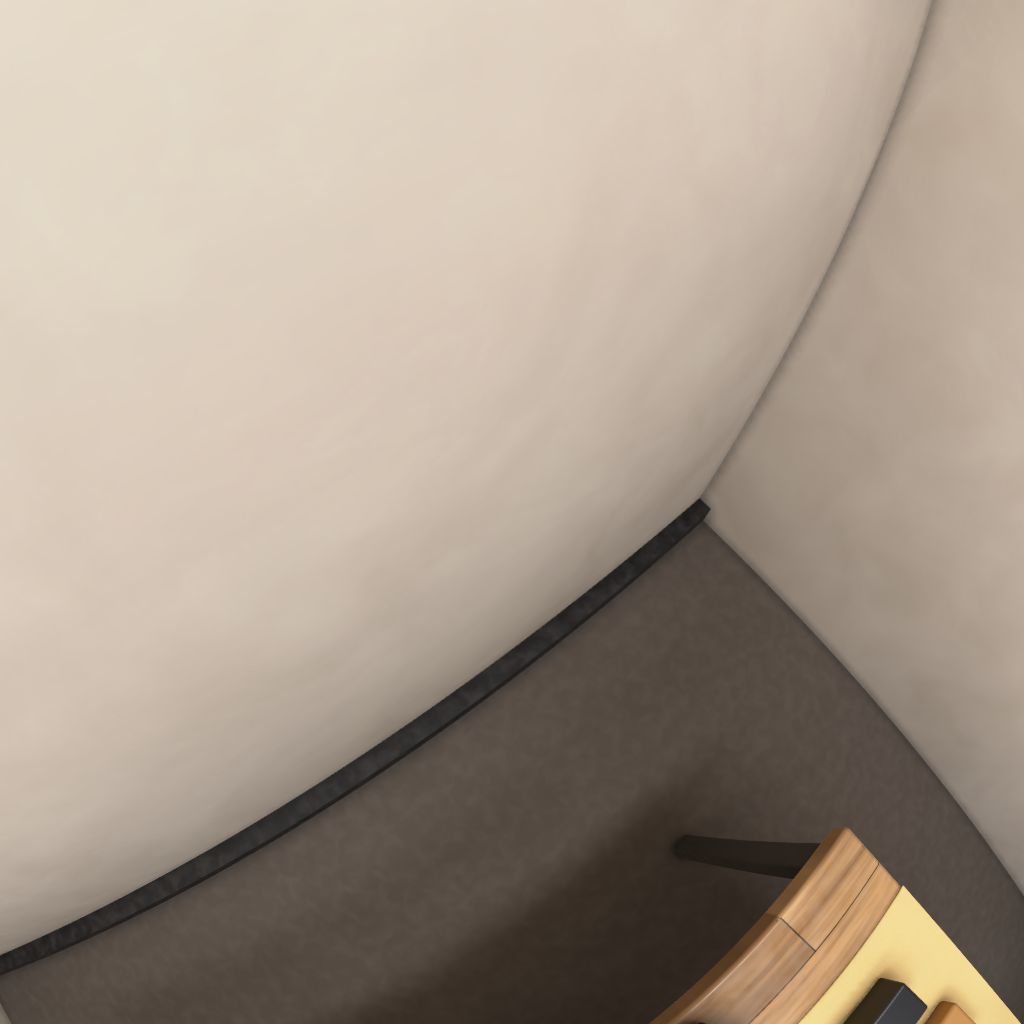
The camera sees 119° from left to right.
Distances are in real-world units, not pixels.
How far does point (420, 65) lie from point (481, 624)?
37.19 inches

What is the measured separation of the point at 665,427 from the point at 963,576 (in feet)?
3.260

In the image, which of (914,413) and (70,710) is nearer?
(70,710)

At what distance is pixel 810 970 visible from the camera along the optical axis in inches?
17.00

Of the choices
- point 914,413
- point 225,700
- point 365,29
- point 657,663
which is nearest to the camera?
point 365,29

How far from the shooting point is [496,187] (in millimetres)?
291

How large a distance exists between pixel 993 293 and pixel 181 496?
4.369 feet

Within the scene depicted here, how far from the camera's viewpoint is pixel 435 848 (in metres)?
1.132

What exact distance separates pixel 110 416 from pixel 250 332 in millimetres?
101

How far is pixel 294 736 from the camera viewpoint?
771 millimetres

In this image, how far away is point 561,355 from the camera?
49.8 centimetres

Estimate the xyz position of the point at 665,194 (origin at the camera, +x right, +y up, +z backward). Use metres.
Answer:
(0.150, 0.311, -0.400)

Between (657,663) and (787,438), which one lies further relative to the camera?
(657,663)

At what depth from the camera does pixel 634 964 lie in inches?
37.36

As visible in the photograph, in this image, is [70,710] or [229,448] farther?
[70,710]

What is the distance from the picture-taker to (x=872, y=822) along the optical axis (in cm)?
114.6

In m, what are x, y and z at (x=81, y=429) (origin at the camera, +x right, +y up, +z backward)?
(-0.251, 0.048, -0.208)

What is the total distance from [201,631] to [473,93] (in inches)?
19.70

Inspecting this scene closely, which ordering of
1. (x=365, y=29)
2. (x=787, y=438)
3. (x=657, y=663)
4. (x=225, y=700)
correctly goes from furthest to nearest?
1. (x=657, y=663)
2. (x=787, y=438)
3. (x=225, y=700)
4. (x=365, y=29)

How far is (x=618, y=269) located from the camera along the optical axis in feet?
1.470

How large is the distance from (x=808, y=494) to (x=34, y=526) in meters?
1.628

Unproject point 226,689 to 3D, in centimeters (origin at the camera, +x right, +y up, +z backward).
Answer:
(-35.1, -21.8, -51.1)

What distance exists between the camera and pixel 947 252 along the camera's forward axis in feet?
2.102
